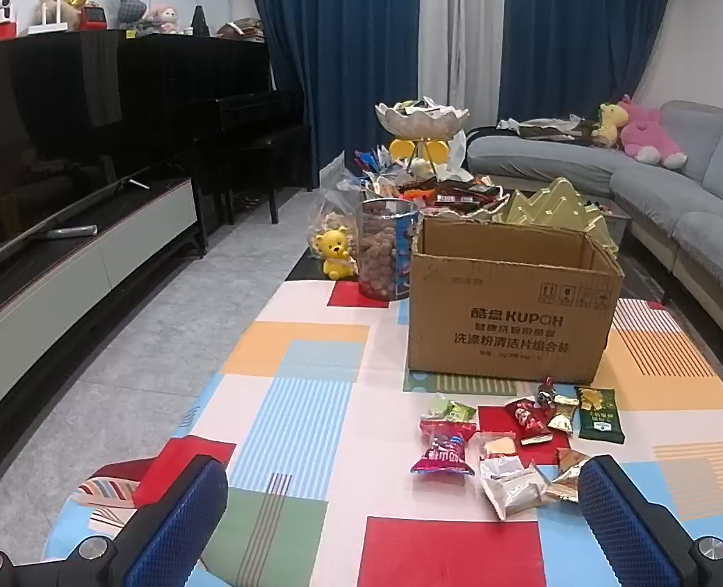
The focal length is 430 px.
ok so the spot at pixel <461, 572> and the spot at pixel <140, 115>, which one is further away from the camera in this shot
the spot at pixel <140, 115>
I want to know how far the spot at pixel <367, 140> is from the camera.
about 283 centimetres
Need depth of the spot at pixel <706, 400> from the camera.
about 42 centimetres
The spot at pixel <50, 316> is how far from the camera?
about 104 centimetres
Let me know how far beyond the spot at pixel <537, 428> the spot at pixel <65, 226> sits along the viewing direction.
about 95 centimetres
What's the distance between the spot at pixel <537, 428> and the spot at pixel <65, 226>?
about 168 centimetres
